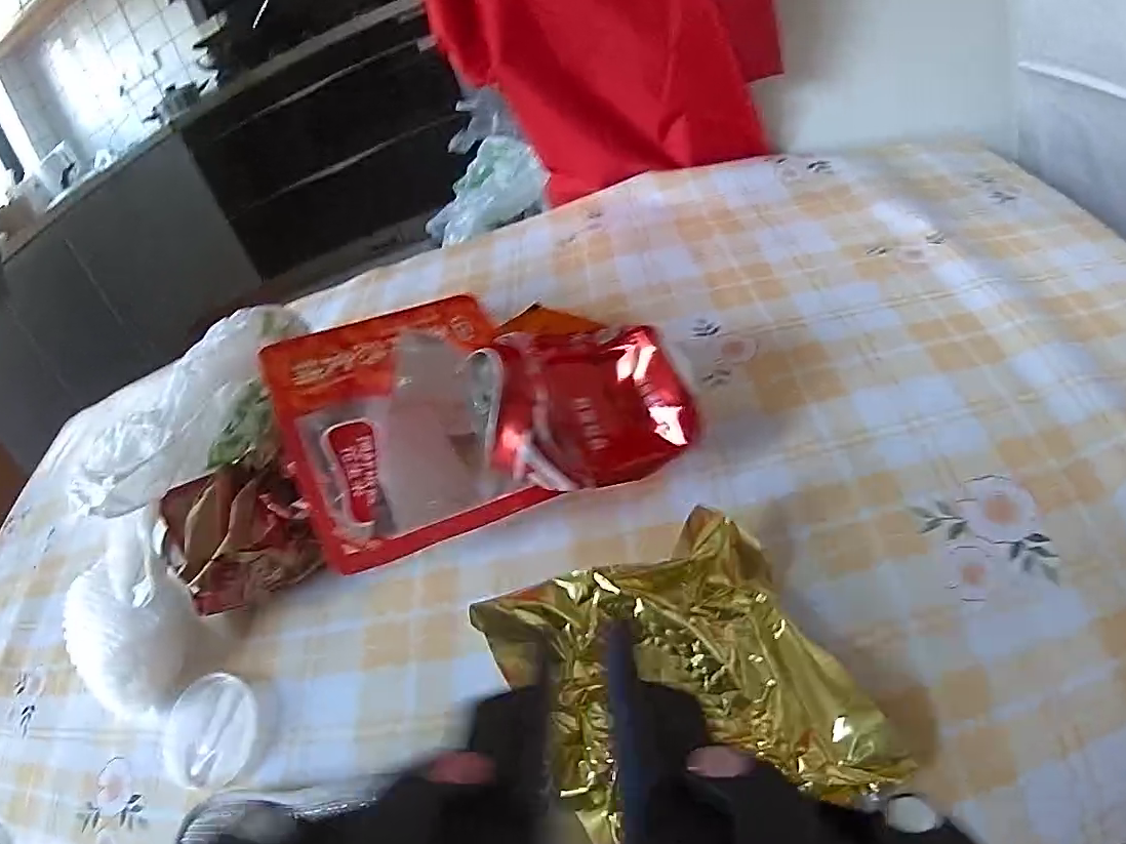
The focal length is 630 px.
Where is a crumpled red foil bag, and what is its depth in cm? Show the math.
Location: (607, 417)
Edges: (500, 403), (698, 414)
Span in the image = √((698 − 500)² + (414 − 403)²) = 198 px
Real span ≈ 8.8 cm
Depth = focal length × real span ÷ span in the image = 630 × 8.8 ÷ 198 = 28.0 cm
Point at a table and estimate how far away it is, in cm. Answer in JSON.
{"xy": [1038, 366], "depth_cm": 28.1}
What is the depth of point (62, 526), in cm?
47.9
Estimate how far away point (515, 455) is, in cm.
25.8
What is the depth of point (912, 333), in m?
0.325
